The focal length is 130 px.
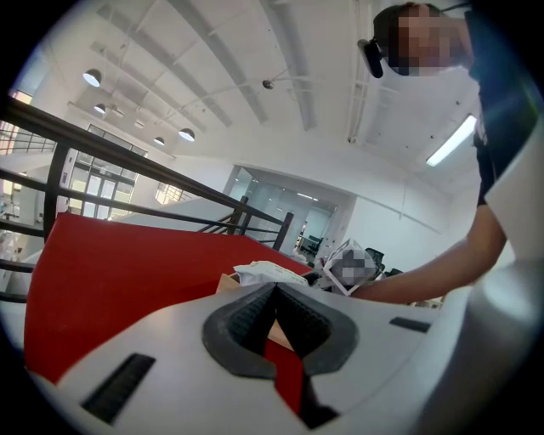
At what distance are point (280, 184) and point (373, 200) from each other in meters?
3.23

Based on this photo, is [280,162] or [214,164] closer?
[280,162]

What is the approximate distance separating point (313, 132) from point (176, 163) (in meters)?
6.84

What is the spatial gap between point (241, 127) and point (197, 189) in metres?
4.69

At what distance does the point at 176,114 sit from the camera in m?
3.82

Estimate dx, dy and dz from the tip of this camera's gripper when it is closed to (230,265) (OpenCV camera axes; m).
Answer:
(-0.189, 0.162, 0.415)

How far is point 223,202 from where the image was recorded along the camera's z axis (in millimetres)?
1004

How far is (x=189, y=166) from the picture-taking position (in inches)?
201.91

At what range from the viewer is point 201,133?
5090 mm

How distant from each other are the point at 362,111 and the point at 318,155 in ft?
4.68

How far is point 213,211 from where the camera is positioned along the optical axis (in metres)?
2.67

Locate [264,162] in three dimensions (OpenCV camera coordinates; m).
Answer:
(-0.208, -1.530, 3.465)

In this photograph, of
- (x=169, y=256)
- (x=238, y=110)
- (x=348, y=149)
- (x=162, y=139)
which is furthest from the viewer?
(x=162, y=139)

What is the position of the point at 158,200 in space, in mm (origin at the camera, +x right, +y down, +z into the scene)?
(-6125, -888, 5548)

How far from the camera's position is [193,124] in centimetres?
430.3

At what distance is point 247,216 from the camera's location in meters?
1.42

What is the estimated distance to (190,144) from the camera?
5225 millimetres

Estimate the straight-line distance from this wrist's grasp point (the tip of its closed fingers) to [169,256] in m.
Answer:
0.46

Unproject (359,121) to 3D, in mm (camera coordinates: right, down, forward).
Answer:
(1781, -1961, 1957)

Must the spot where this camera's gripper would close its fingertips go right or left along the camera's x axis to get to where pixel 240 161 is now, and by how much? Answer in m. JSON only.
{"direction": "left", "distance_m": 0.993}

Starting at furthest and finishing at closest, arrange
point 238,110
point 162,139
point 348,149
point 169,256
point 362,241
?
point 162,139 > point 238,110 > point 348,149 > point 362,241 > point 169,256

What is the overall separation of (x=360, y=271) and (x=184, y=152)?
7.56 m

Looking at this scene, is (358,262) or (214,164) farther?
(214,164)

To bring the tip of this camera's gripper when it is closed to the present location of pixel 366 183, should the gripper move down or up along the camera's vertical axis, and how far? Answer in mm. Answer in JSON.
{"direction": "up", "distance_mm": 803}

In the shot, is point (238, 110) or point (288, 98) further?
point (238, 110)

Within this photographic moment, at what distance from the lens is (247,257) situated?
0.70 m

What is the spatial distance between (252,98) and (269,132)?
1125mm
